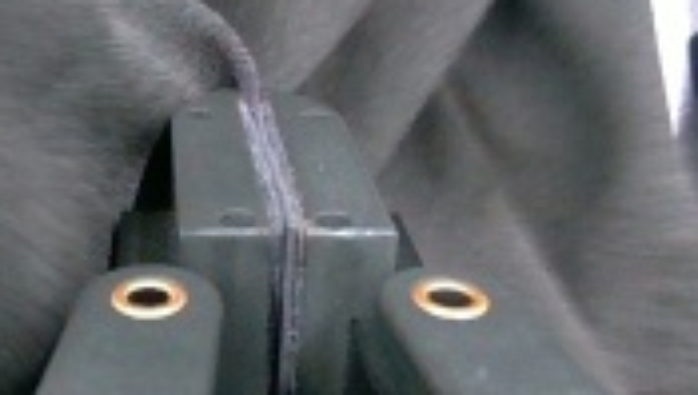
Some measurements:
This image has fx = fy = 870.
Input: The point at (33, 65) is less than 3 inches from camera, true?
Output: no
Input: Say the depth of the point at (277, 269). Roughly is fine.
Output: ~3 inches
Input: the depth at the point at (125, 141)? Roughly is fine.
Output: ~4 inches
